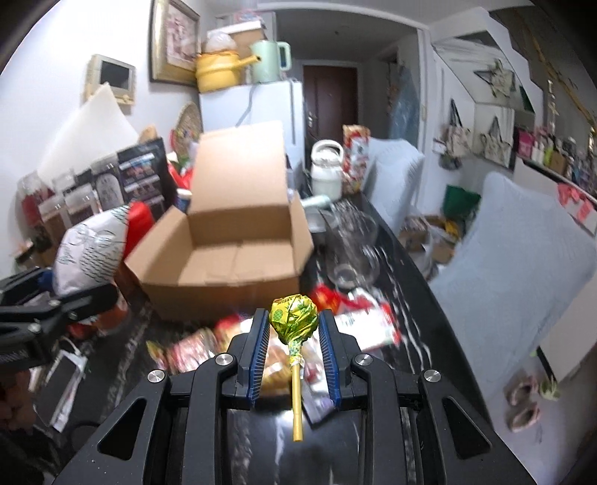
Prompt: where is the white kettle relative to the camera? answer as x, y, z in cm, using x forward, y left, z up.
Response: (65.0, -9.9, 30.7)

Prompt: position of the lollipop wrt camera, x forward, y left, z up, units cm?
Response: (11.2, 0.0, -3.1)

